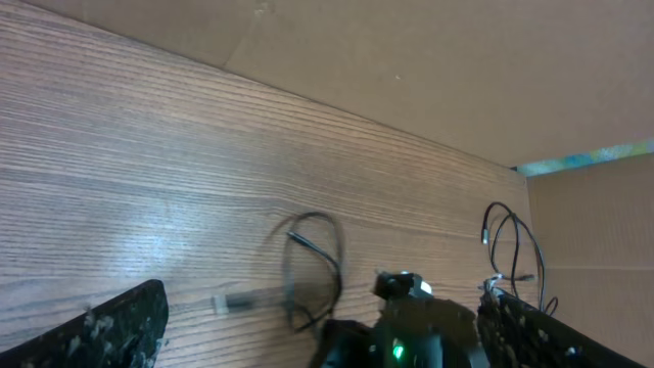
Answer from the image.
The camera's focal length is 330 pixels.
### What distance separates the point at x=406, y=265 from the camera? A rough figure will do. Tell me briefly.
Close to 525 mm.

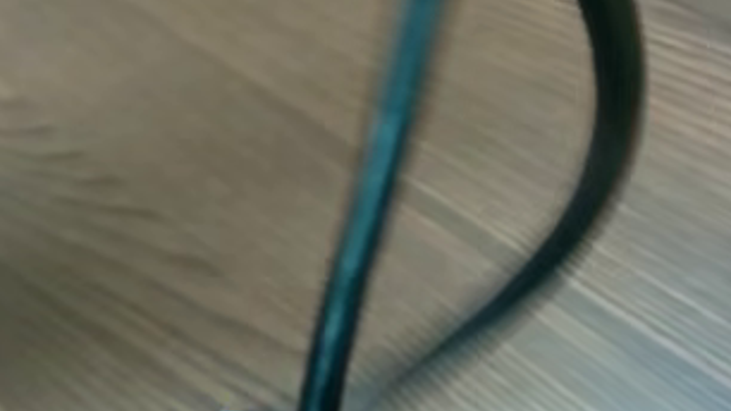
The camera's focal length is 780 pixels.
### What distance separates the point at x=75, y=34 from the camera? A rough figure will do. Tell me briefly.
Close to 471 mm.

